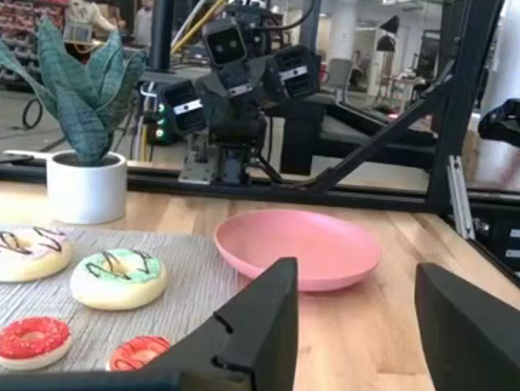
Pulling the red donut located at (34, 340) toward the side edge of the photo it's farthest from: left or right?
Right.

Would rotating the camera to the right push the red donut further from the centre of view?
Yes.

